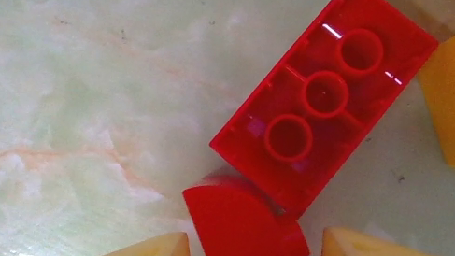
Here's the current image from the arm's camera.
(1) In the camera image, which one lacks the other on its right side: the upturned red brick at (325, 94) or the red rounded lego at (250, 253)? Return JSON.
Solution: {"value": "the upturned red brick"}
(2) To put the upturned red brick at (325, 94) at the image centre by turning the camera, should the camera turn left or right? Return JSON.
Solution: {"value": "right"}
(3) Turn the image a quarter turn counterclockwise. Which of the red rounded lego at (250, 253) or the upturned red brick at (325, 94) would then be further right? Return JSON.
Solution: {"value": "the red rounded lego"}
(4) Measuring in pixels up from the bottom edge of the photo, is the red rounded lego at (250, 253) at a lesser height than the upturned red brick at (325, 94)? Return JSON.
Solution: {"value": "yes"}
